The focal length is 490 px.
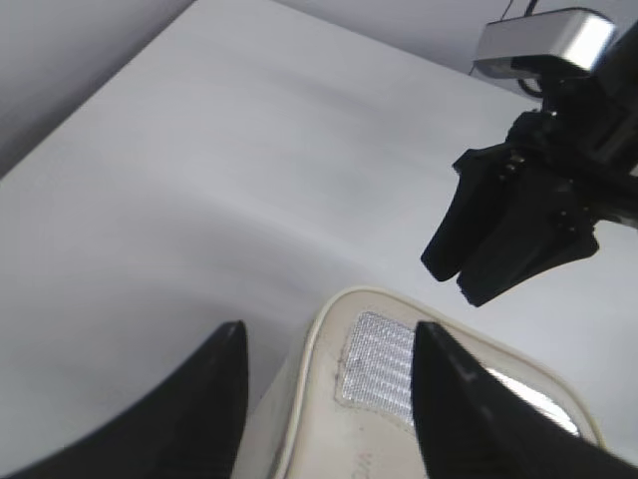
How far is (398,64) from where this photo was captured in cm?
65.7

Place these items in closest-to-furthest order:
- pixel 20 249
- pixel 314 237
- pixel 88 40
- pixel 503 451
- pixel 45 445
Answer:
pixel 503 451, pixel 45 445, pixel 20 249, pixel 314 237, pixel 88 40

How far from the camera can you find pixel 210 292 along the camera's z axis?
1.247ft

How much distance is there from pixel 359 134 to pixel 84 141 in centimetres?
27.7

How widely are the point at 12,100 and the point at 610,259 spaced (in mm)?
620

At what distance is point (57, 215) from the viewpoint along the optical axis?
389mm

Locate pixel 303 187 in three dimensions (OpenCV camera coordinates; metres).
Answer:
(-0.015, -0.035, 0.475)

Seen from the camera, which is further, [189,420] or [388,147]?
[388,147]

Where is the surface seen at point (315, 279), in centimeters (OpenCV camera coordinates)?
(-0.3, 4.8, 41.2)

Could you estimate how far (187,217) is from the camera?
418mm

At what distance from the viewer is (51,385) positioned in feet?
1.03

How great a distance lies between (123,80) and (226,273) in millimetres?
247

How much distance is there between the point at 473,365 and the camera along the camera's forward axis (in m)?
0.09

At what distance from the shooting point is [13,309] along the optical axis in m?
0.34

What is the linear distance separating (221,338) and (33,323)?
28.9 cm

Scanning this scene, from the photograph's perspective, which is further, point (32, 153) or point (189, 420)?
point (32, 153)

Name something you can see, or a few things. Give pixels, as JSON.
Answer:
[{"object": "bag", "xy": [374, 420]}]

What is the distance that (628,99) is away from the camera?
0.22 meters
